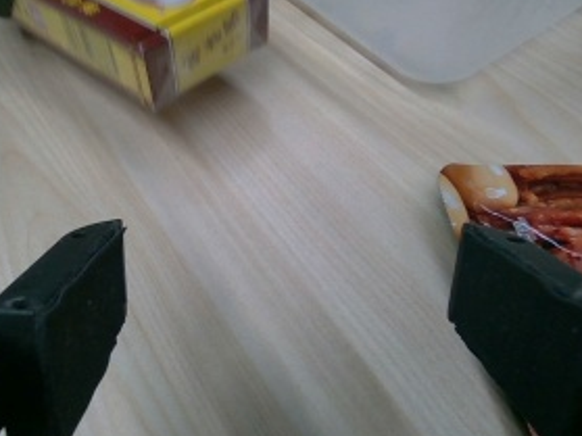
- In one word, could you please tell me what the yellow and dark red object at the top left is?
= Box
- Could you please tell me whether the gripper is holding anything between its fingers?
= No, it's empty.
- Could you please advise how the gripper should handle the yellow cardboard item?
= Grip its sides gently to avoid crushing it.
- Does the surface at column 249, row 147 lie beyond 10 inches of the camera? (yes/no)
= no
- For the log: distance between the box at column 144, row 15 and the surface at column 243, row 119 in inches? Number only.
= 2.2
